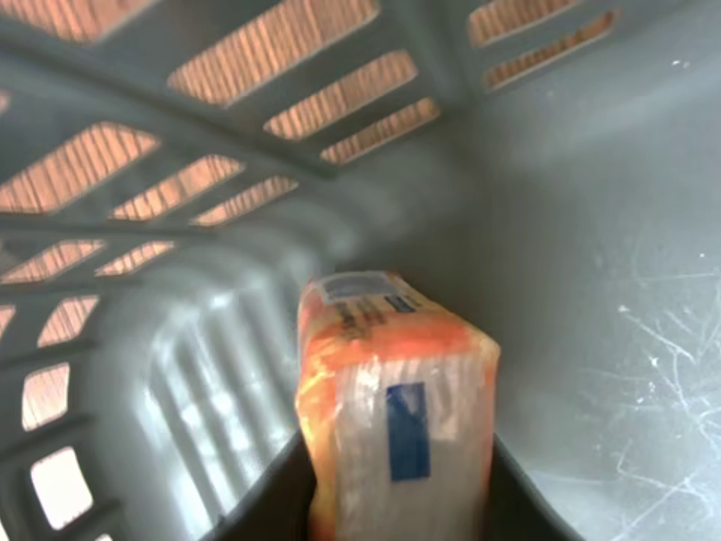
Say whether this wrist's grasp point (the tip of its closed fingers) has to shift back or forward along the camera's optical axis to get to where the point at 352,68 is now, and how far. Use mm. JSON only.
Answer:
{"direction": "back", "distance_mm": 19}

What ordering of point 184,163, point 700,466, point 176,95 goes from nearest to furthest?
1. point 176,95
2. point 184,163
3. point 700,466

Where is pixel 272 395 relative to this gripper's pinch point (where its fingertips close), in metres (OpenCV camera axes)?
(-0.031, 0.004, 0.055)

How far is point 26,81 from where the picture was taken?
0.173 feet

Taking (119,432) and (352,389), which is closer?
(352,389)

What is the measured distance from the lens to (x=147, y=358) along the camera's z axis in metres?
0.16

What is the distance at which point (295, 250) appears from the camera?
0.14m

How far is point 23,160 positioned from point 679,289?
0.436 feet

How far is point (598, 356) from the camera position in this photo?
0.399ft

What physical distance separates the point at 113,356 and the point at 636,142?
0.526 feet

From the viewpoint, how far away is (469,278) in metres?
0.13

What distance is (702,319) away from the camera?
114mm

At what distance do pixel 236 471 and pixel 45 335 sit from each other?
6.9 centimetres

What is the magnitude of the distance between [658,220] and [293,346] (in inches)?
4.04

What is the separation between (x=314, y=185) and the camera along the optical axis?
0.12 meters

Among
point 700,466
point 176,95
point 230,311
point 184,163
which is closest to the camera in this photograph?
point 176,95

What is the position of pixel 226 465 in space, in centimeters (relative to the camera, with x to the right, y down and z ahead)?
(-4.3, 6.3, 16.0)

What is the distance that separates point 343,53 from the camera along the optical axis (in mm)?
71

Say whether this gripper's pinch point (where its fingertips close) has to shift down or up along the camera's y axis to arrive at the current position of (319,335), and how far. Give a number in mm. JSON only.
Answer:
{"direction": "up", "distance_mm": 23}

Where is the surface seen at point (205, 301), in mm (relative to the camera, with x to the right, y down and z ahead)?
(-47, 9, 151)

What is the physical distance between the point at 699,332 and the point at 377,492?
0.307 ft

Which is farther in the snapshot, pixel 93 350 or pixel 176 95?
pixel 93 350

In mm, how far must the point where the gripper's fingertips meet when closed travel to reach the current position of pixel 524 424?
54

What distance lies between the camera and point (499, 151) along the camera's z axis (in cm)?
11.8

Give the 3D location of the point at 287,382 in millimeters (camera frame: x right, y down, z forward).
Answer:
(-22, 34, 148)

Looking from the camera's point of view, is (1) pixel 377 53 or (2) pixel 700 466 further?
(2) pixel 700 466
